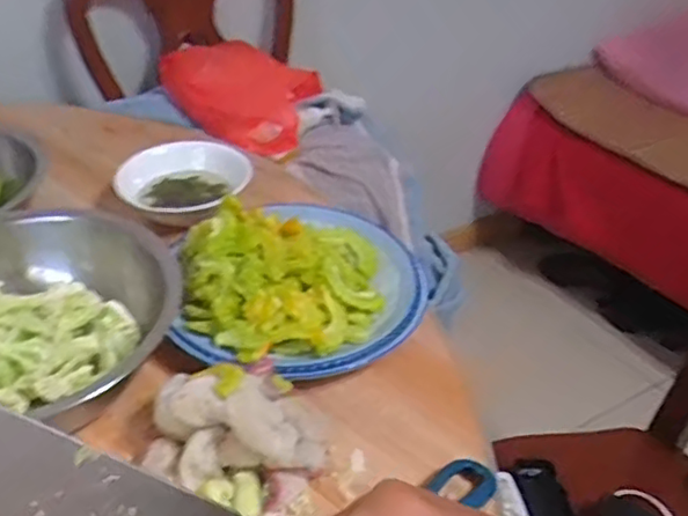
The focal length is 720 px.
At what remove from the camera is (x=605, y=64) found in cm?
173.3

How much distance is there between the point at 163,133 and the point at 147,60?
0.301 meters

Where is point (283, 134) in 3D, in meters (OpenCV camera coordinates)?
(-0.094, -0.190, 1.111)

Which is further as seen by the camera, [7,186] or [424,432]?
[7,186]

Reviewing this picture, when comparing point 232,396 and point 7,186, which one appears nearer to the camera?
point 232,396

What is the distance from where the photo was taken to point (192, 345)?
0.593 metres

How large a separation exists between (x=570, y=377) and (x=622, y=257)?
0.347 metres

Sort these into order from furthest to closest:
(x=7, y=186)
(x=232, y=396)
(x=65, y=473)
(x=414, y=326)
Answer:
(x=7, y=186), (x=414, y=326), (x=232, y=396), (x=65, y=473)

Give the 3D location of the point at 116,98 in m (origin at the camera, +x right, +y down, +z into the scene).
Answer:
(-0.371, -0.260, 1.158)

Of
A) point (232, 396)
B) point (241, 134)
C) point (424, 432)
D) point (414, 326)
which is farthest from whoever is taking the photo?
point (241, 134)

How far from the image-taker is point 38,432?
22.8cm

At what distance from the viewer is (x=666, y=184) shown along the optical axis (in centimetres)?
143.5

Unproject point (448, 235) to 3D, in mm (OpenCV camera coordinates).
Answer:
(287, -61, 2009)

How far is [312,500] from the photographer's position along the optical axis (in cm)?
50.0

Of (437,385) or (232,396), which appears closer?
(232,396)

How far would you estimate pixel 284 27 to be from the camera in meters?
1.310

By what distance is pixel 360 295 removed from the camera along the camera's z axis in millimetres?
632

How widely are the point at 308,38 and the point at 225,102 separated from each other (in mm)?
705

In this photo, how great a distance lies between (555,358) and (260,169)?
3.751ft

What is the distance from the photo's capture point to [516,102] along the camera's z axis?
171.2cm

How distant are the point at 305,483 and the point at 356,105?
2.599ft

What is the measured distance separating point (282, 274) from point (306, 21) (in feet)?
4.204

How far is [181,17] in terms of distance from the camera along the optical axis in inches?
49.24
